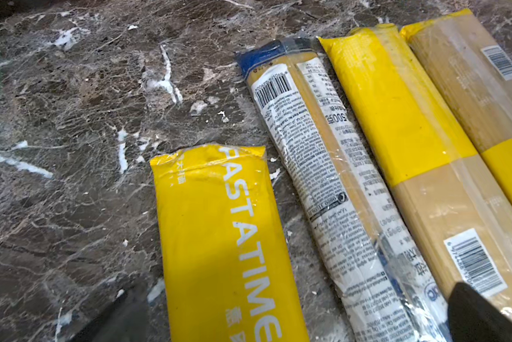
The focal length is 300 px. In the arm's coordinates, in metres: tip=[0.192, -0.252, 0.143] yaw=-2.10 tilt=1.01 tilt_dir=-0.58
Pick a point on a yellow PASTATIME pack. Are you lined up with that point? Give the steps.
Yellow PASTATIME pack: pixel (237, 321)
Going straight down, the gripper lands at: (279, 312)
Offset right in the picture ≈ -0.024 m
Offset up in the picture ≈ -0.005 m
Picture right, in the arm's axes = (cos(yaw), sin(yaw)) = (cos(-2.10), sin(-2.10)) = (-0.505, -0.863)
Picture up, in the arm's axes = (-sin(yaw), cos(yaw)) = (0.863, -0.505)
Move = offset right × picture right + offset up × picture up = -0.024 × (-0.505, -0.863) + (-0.005) × (0.863, -0.505) = (0.008, 0.023) m
New position = tip + move = (0.192, -0.252) + (0.008, 0.023) = (0.200, -0.229) m
Distance to move = √(0.008² + 0.023²) = 0.024 m
Lined up (within 0.02 m)? 0.024 ≥ 0.02, so no
